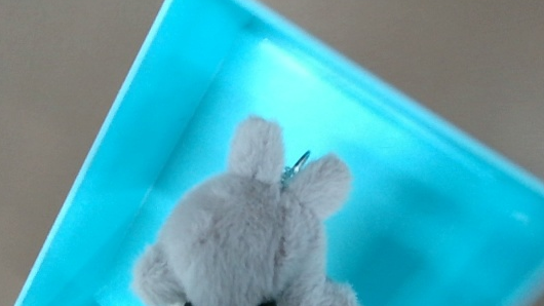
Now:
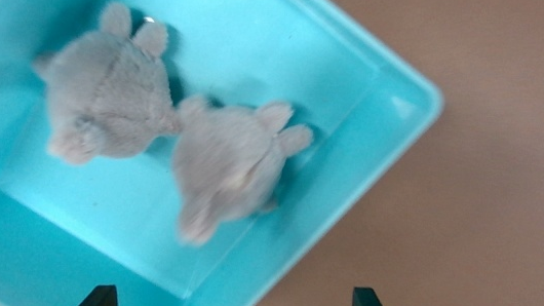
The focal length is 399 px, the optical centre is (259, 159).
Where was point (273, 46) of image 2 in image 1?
[368, 157]
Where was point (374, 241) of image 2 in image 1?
out of view
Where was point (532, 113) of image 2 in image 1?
out of view
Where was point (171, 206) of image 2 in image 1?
out of view
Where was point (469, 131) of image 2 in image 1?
out of view
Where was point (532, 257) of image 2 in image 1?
out of view
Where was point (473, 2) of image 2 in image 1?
out of view
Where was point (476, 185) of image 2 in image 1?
out of view
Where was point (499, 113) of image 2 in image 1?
out of view
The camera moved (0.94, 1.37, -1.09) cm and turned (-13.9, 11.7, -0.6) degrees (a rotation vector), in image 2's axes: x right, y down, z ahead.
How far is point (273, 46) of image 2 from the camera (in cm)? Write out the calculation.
In image 1: (368, 157)
Lens distortion: small
Without the rotation = (368, 157) rotated by (13.9, -11.7, 0.6) degrees = (286, 60)
Parallax in y = 60 − 46 = 14 px
Pixels from centre = 60 − 159 = -99 px
Depth = (focal length × move down − pixels from centre × move ahead) ÷ parallax = (399 × 1.37 − (-99) × (-1.09)) ÷ 14 = (546.63 − 107.91) ÷ 14 = 438.72 ÷ 14 = 31.3 cm
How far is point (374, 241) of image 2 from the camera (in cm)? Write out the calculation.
In image 1: out of view, so can't triangulate
Depth ≈ 38.0 cm
